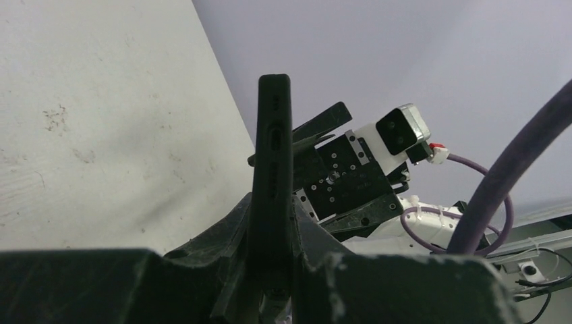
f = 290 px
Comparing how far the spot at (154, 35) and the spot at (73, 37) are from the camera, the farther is the spot at (154, 35).
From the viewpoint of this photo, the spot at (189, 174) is 496 mm away.
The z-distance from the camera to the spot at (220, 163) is 608 mm.
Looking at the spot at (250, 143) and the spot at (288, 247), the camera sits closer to the spot at (288, 247).
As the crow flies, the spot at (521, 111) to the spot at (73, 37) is 965 mm.
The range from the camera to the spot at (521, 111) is 750 mm.
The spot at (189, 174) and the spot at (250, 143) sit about 323 mm from each other.
